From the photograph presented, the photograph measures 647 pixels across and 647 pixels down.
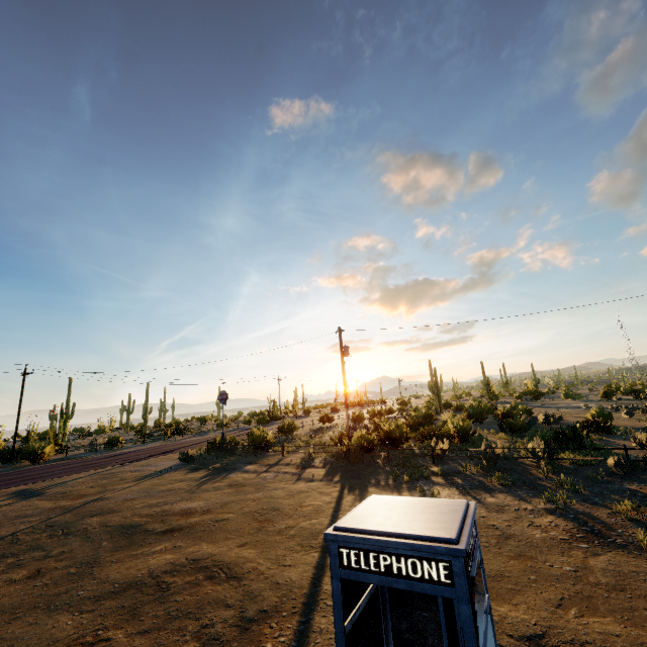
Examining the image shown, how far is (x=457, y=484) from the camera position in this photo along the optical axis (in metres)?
12.9

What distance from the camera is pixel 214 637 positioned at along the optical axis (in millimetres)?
5391

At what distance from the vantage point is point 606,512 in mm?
9141

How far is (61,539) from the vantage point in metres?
10.0

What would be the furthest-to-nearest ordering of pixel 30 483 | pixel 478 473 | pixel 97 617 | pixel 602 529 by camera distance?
pixel 30 483 → pixel 478 473 → pixel 602 529 → pixel 97 617

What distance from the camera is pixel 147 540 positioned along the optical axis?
377 inches

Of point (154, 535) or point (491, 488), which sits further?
point (491, 488)

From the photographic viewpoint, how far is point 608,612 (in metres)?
5.33

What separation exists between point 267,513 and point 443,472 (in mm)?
8395

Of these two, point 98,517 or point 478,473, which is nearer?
point 98,517

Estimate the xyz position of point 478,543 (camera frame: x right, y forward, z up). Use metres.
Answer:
(1.33, 2.77, -1.89)

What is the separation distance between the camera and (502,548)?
7.68m

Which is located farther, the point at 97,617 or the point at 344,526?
the point at 97,617

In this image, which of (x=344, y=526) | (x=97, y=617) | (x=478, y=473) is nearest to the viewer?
(x=344, y=526)

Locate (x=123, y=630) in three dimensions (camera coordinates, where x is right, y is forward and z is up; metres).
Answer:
(-3.55, 5.75, -5.45)

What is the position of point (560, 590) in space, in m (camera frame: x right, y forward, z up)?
(4.37, 5.96, -4.92)

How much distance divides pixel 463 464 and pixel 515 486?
13.7ft

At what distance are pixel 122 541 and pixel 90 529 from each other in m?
1.97

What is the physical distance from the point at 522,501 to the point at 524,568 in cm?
450

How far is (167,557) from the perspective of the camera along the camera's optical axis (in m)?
8.30

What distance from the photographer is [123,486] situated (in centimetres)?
1617

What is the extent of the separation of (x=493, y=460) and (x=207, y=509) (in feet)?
41.7

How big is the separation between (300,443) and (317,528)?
16313mm
